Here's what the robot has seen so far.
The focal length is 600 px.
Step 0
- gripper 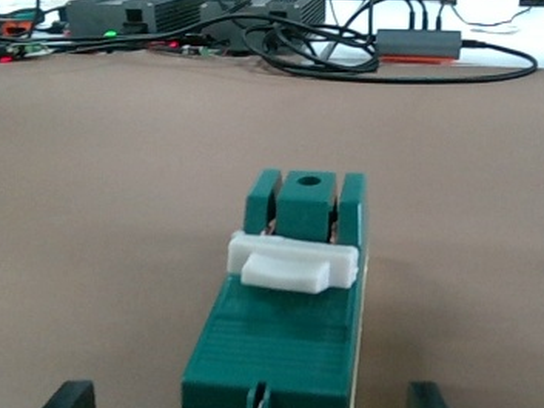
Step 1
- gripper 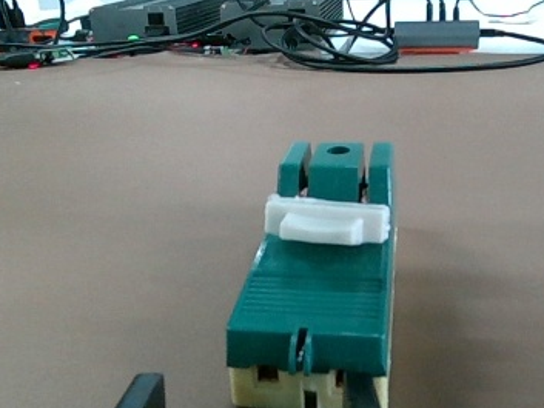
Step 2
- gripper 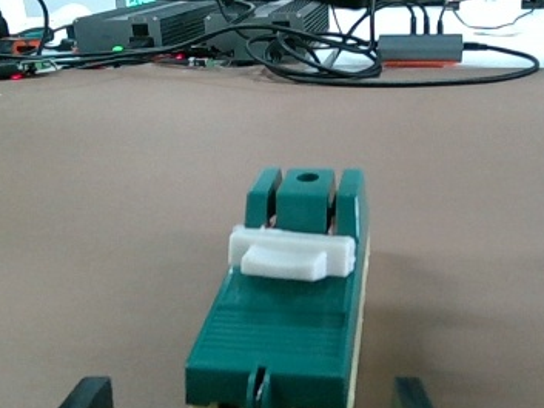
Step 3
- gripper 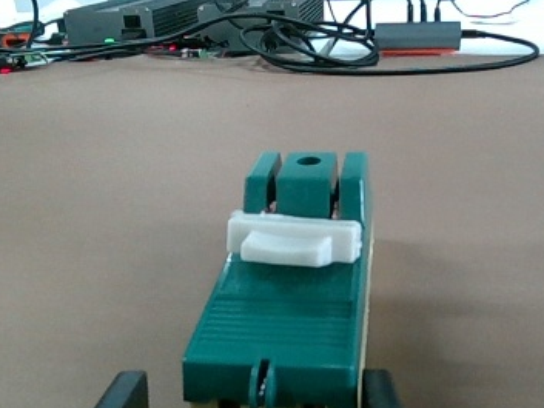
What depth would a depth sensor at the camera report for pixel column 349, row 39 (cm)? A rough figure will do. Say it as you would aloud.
sixty-five centimetres
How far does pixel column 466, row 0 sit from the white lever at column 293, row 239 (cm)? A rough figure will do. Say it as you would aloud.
ninety centimetres
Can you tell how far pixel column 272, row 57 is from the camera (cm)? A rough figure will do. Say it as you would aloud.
sixty centimetres
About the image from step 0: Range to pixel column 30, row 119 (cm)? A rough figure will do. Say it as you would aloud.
forty-seven centimetres
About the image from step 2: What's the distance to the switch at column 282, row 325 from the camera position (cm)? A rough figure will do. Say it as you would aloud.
seventeen centimetres
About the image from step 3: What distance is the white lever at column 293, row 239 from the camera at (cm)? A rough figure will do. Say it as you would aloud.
seventeen centimetres
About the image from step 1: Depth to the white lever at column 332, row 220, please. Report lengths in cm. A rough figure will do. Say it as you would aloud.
eighteen centimetres
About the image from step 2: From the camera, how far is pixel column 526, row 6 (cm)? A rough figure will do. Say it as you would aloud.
one hundred eleven centimetres
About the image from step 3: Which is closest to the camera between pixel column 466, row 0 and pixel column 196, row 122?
pixel column 196, row 122
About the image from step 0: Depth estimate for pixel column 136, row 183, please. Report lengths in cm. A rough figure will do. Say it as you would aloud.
thirty-five centimetres
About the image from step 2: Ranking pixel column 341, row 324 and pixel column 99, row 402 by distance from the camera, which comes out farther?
pixel column 341, row 324
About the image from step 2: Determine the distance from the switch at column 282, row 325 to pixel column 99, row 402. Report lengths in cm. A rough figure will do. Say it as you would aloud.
five centimetres
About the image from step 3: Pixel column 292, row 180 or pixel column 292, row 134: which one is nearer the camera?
pixel column 292, row 180
